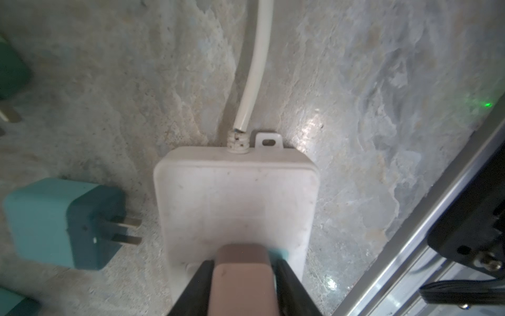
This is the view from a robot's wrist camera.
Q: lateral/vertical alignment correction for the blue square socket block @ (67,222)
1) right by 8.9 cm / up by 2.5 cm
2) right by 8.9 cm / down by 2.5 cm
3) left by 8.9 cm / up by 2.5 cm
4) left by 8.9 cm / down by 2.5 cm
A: 3
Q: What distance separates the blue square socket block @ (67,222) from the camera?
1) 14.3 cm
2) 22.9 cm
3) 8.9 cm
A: 3
